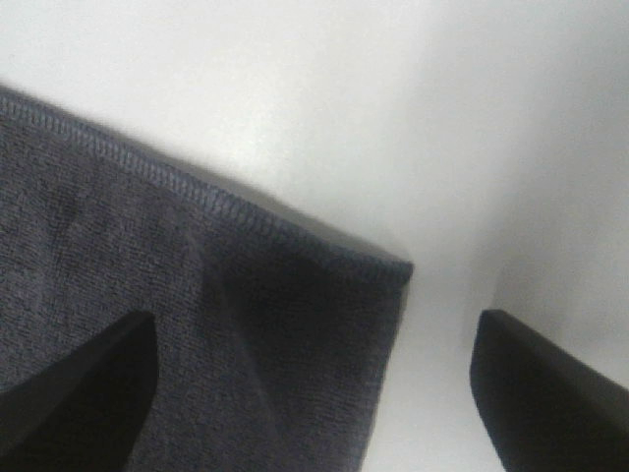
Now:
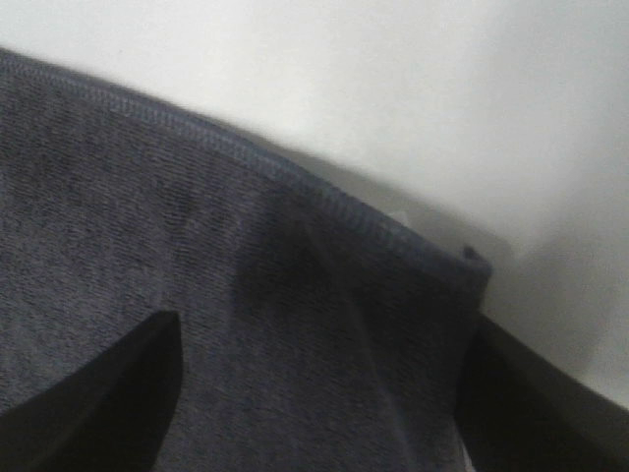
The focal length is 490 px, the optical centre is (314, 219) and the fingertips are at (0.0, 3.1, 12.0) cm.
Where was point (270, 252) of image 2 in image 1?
[151, 255]
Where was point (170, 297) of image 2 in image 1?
[50, 300]
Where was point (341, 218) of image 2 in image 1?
[227, 218]
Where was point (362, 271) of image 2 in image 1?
[243, 266]
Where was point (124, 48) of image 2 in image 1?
[16, 53]
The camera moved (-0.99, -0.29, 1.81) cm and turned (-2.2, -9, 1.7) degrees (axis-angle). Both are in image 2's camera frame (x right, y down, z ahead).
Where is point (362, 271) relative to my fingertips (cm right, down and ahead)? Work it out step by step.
In image 1: (243, 266)
Lens distortion: small
Without the rotation = (243, 266) rotated by (2.2, 9, -1.7) degrees = (322, 248)
Shift in x = 322 - 362 = -40 px
Pixels from centre = 322 - 314 = 8 px
Depth = (focal length * move right - pixels from centre * move ahead) / shift = (490 * (-0.99) - 8 * 1.81) / (-40) = (-485.1 - 14.48) / (-40) = -499.58 / (-40) = 12.5 cm
Right of the camera = (x - centre x) * depth / focal length = (362 - 314) * 12.5 / 490 = 1.2 cm
Down from the camera = (y - centre y) * depth / focal length = (271 - 219) * 12.5 / 490 = 1.3 cm
Offset = (right, down, depth) - fingertips = (1.2, 1.3, 12.5) - (0.0, 3.1, 12.0) = (1.2, -1.8, 0.5) cm
If I closed now, would that point be between the fingertips? maybe
